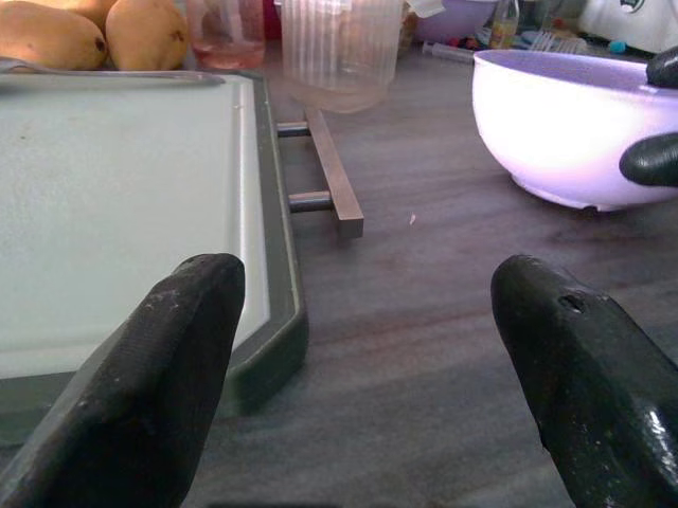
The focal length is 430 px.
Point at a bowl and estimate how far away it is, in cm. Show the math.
Position in the image: (558, 116)
Edges: (476, 123), (646, 137)
Size in the image = sqrt((646 - 476)^2 + (137 - 123)^2) = 171 px
Actual size ≈ 7.5 cm
Depth = focal length * actual size / size in the image = 430 * 7.5 / 171 = 18.9 cm
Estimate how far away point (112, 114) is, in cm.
23.8
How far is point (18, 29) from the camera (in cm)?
30.0
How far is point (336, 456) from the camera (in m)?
0.111
